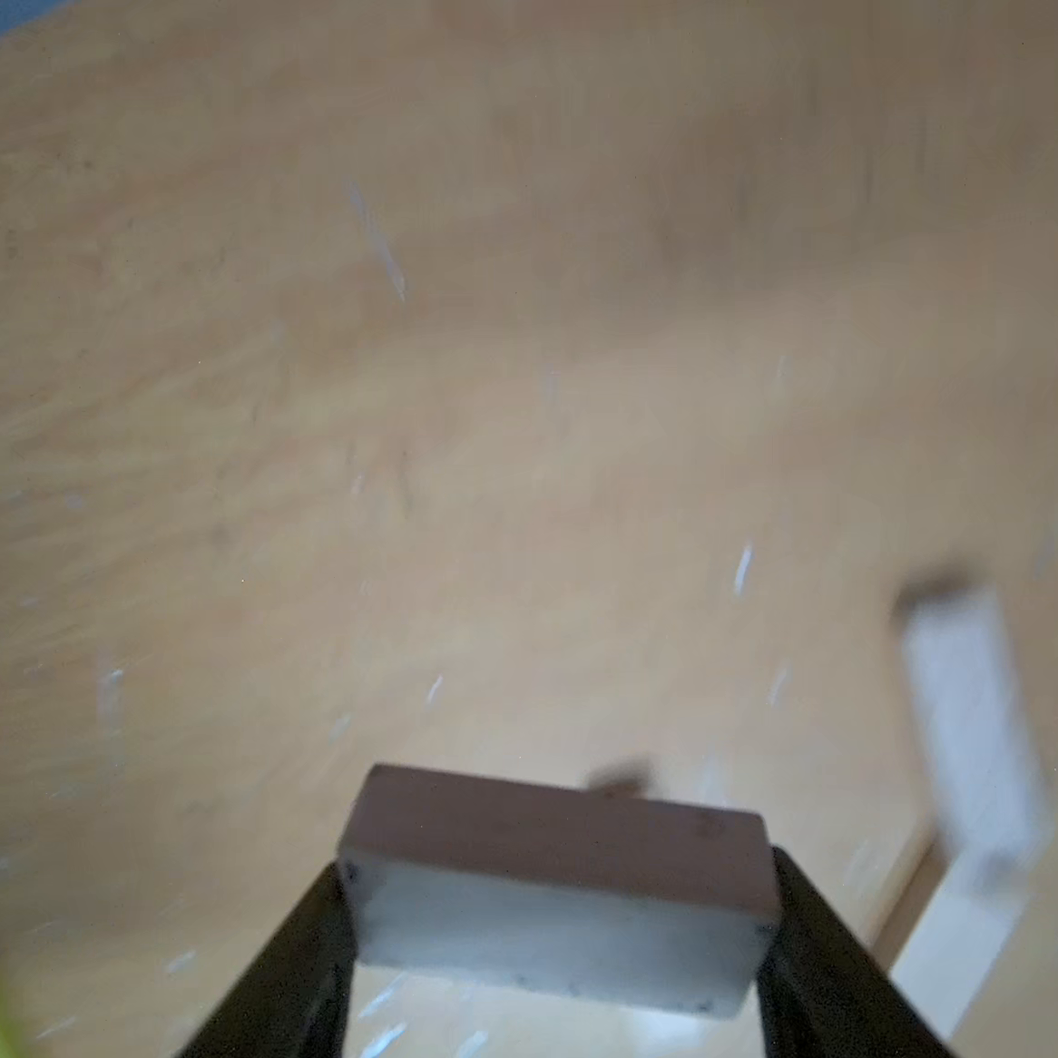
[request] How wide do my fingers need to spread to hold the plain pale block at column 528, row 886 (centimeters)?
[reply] I'd estimate 2.9 centimeters.
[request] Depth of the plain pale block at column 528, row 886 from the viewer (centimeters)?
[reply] That's 8.0 centimeters.
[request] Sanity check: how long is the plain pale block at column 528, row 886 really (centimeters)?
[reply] 5.9 centimeters end to end.
